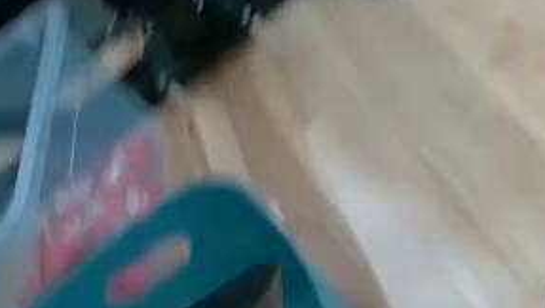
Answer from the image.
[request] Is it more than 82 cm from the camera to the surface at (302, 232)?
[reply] No.
